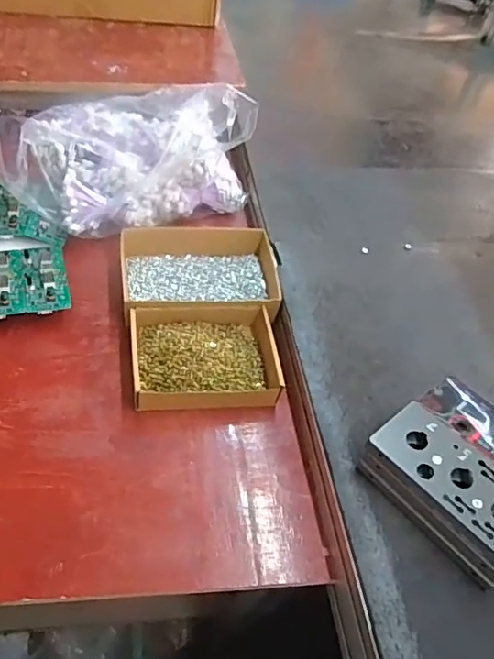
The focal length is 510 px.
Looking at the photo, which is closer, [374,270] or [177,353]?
[177,353]

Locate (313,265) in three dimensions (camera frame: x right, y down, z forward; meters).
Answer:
(0.086, -0.081, 0.735)

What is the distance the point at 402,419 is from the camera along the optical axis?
1.694 ft

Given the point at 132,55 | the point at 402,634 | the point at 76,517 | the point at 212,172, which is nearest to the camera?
the point at 402,634

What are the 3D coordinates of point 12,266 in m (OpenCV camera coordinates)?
(-0.319, -0.082, 0.671)

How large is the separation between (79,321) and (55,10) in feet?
2.413

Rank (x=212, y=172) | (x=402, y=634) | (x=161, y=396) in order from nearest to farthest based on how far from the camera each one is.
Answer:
(x=402, y=634), (x=161, y=396), (x=212, y=172)

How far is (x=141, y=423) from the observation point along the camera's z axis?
57.6 centimetres

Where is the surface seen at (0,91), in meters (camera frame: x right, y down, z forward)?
(-0.414, -0.389, 0.860)

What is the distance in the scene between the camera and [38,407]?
56.6 centimetres

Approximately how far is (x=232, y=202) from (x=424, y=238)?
0.291 meters

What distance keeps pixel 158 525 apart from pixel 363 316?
1.210 ft

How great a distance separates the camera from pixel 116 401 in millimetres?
590

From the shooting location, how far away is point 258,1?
4.887 ft

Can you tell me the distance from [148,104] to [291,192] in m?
0.260

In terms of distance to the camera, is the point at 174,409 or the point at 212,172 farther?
the point at 212,172

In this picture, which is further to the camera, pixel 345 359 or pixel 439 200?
pixel 439 200

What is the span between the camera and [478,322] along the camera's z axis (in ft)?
2.333

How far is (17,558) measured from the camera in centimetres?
44.9

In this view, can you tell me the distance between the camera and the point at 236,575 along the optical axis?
0.481m

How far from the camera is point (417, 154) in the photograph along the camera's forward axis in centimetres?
98.1

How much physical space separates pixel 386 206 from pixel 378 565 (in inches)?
22.21

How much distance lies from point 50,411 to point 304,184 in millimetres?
548
